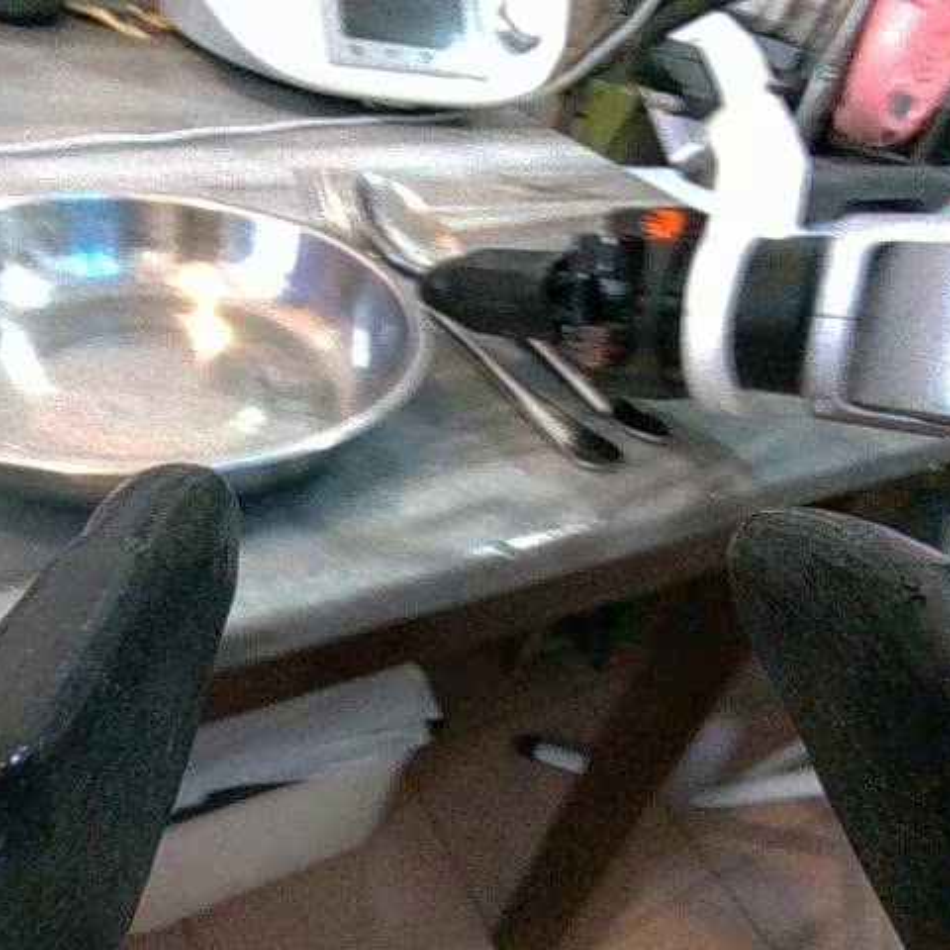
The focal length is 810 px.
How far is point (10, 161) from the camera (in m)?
0.353
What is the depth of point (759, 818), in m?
0.939
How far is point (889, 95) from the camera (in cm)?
60.8
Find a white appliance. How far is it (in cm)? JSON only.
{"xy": [450, 54], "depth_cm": 52.9}
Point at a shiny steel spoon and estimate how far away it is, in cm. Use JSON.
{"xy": [402, 222], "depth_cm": 36.3}
